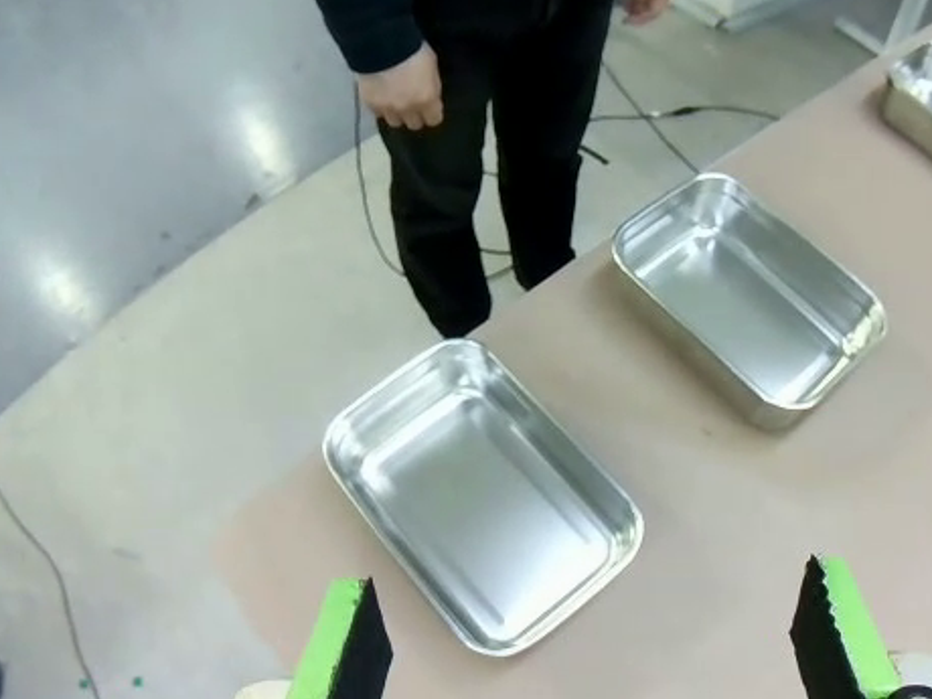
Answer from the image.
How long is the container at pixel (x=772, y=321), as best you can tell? 188 millimeters
